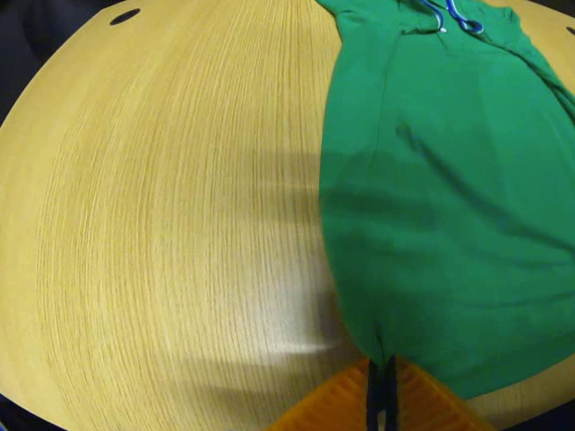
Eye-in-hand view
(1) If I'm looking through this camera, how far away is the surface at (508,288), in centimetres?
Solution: approximately 14.6 centimetres
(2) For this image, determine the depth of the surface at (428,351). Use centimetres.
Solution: approximately 14.2 centimetres
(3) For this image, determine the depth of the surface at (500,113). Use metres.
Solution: approximately 0.200 metres
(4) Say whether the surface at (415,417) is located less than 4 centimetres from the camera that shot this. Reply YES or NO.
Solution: NO
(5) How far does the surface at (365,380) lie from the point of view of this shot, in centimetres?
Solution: approximately 10.9 centimetres
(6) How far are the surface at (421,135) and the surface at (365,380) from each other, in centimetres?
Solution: approximately 18.9 centimetres
